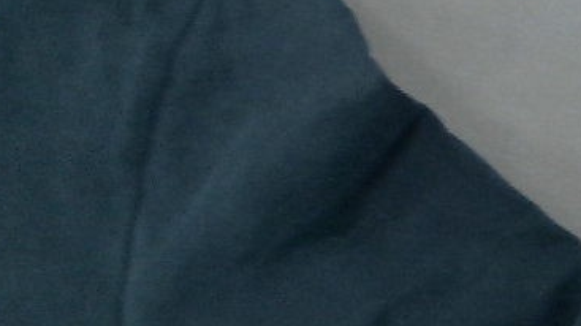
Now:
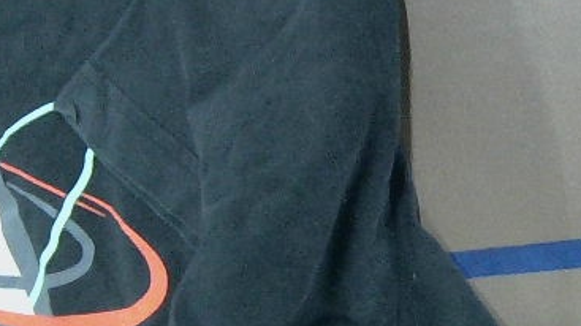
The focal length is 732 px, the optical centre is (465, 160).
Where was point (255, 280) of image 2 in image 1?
out of view
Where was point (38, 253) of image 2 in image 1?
out of view
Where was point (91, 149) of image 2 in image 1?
out of view
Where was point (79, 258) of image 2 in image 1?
out of view
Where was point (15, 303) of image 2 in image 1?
out of view
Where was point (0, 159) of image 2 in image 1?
out of view
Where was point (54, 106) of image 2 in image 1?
out of view
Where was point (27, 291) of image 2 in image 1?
out of view
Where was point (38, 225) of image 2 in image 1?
out of view
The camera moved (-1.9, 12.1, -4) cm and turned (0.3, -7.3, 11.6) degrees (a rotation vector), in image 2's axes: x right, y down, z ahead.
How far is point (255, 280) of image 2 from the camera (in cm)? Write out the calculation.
In image 1: out of view, so can't triangulate
Depth ≈ 22.1 cm
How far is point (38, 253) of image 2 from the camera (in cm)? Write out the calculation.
In image 1: out of view, so can't triangulate
Depth ≈ 30.3 cm
